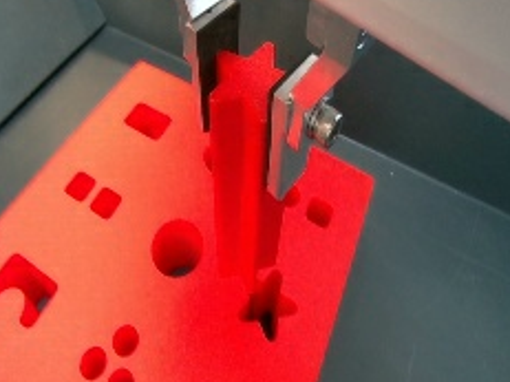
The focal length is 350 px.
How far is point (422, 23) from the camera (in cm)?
6.4
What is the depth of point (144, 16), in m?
0.402
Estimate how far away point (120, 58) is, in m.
0.407
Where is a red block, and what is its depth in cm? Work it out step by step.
Location: (98, 312)
Opposite edges: (0, 217), (317, 377)
Size in the image = √((317 − 0)² + (377 − 217)²) = 355 px
Physical size ≈ 22.9 cm
Distance from the camera = focal length × physical size ÷ size in the image = 350 × 22.9 ÷ 355 = 22.6 cm
